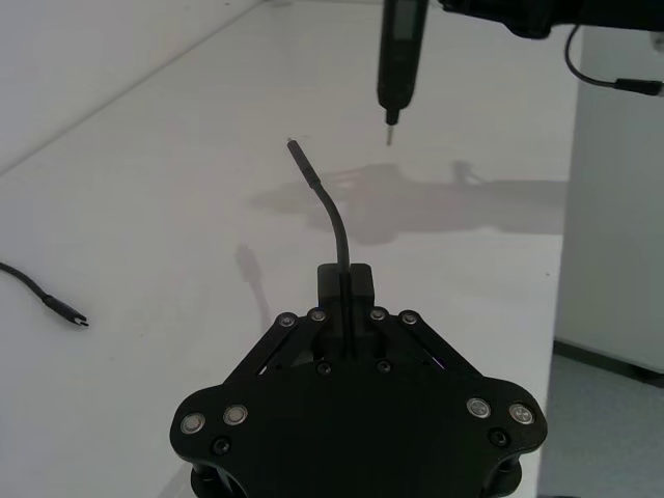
- Distance of the spot at column 363, row 482 relative to the spot at column 535, row 239 (mm)?
- 267 millimetres
- Distance of the spot at column 553, row 98 relative to the spot at column 510, row 65 (mm)?
- 84 millimetres
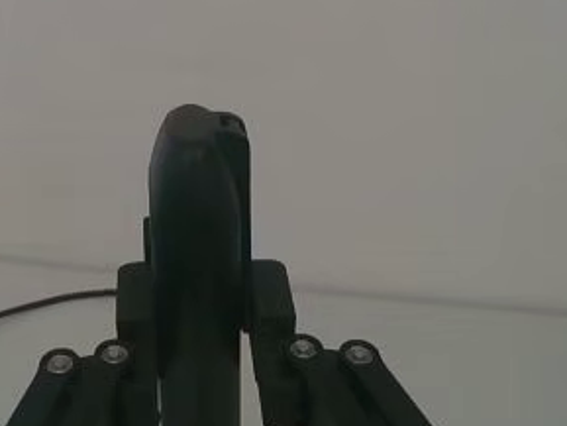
- Distance of the spot at column 526, row 103 relative to the spot at column 291, row 352 (mm)?
- 362 millimetres
- Distance of the spot at column 285, row 389 relative to the spot at column 161, row 110 (mm)?
- 391 millimetres
